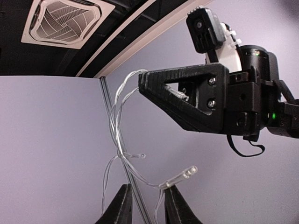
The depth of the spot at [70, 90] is 0.72 meters.
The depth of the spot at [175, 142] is 0.63 meters.
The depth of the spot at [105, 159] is 0.75 meters.
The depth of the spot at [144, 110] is 0.72 meters.
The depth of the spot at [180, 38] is 0.57 meters.
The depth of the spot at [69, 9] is 1.35 meters.
